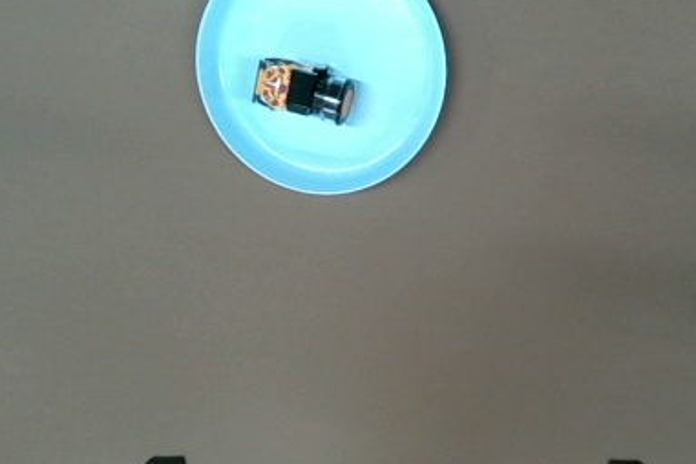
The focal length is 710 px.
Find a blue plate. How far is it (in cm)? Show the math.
Location: (329, 2)
Edges: (196, 65), (444, 65)
Apparent span = 444 - 196 = 248 px
True span ≈ 18.4 cm
Distance = focal length × true span / apparent span = 710 × 18.4 / 248 = 52.7 cm
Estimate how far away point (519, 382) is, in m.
0.594
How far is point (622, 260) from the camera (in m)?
0.556
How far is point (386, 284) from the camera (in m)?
0.579
